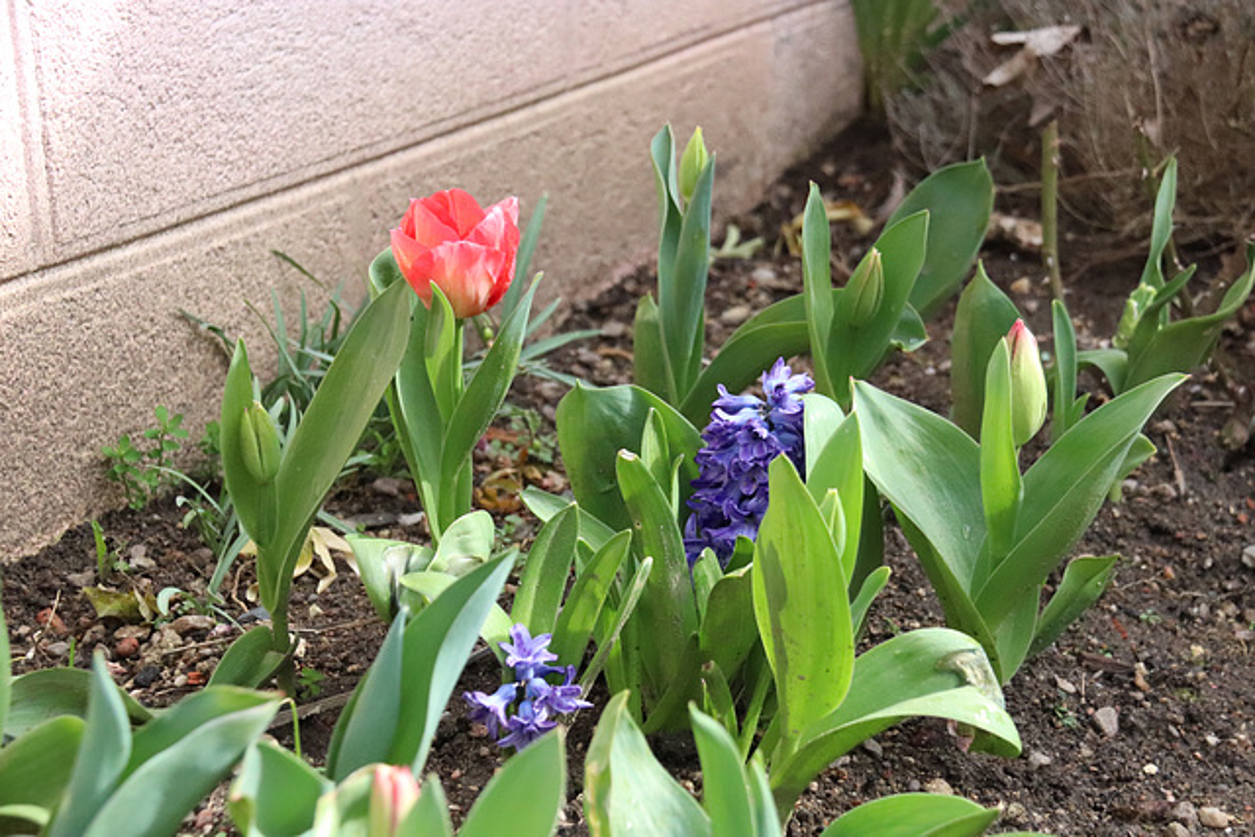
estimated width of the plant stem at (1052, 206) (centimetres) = 1.1
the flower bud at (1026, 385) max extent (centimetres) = 5.8
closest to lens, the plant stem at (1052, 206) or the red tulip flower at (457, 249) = red tulip flower
